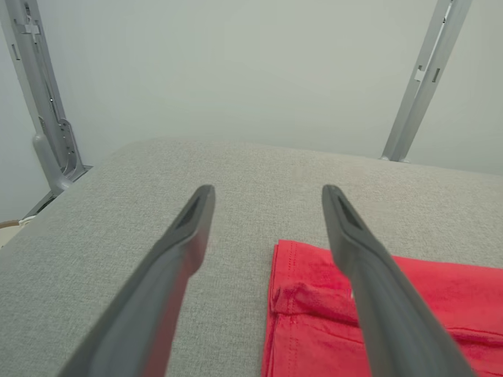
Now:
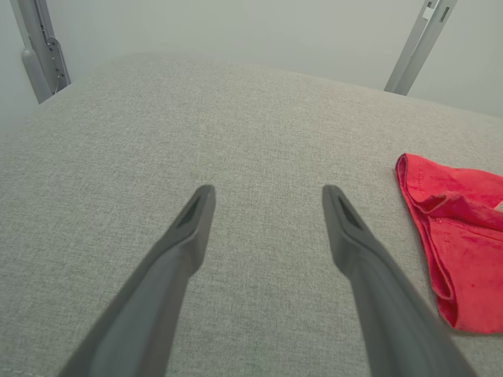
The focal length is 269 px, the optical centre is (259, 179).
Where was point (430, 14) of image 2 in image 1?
[422, 76]
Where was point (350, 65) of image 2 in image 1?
[348, 127]
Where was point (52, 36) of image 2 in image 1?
[63, 117]
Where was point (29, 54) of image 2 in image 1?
[41, 139]
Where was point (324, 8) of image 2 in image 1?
[317, 79]
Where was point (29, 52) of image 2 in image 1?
[41, 137]
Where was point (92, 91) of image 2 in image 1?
[90, 198]
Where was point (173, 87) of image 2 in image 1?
[169, 188]
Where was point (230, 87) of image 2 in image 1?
[226, 181]
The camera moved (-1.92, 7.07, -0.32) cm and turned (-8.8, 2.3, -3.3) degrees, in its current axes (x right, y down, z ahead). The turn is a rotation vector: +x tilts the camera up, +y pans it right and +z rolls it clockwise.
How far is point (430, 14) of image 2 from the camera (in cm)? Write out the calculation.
In image 1: (422, 76)
Lens distortion: too large to triangulate
Estimated depth ~ 64.5 cm
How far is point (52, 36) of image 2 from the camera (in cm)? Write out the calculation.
In image 1: (63, 117)
Lens distortion: too large to triangulate
Estimated depth ~ 72.9 cm
